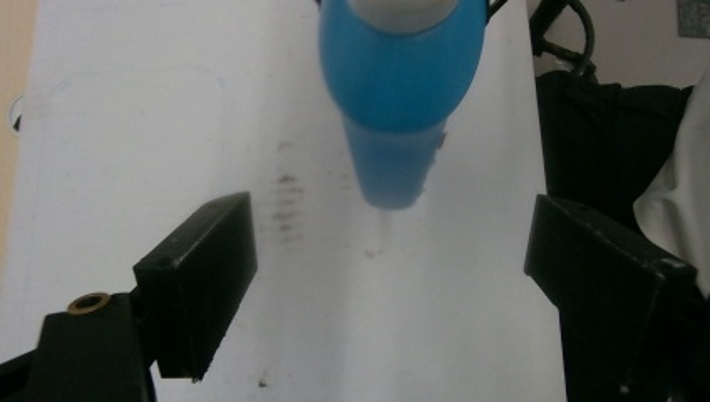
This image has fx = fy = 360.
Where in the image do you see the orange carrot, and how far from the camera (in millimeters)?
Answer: not in view
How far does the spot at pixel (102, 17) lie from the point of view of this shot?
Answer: roughly 374 mm
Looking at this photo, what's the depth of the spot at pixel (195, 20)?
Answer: roughly 372 mm
